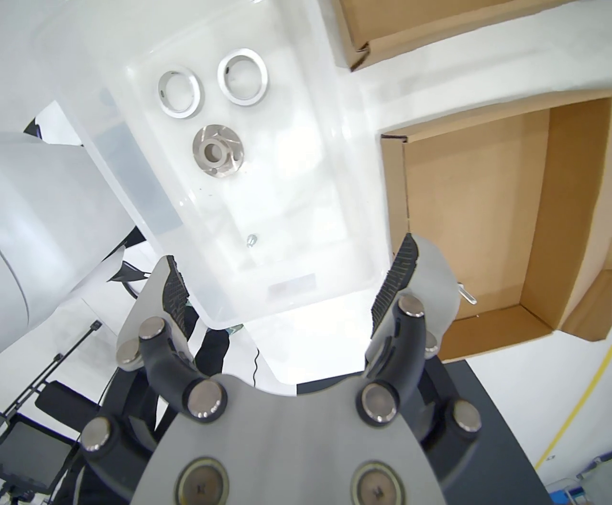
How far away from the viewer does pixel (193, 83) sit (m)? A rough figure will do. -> Depth: 0.22 meters.
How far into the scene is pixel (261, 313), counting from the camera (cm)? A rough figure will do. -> About 25 centimeters.
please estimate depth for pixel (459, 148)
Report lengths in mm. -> I'd estimate 251 millimeters.
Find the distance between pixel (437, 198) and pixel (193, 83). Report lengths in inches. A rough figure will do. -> I get 12 inches.
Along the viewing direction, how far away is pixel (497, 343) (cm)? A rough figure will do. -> Close to 31 centimeters.
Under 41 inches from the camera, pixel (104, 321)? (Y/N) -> N.
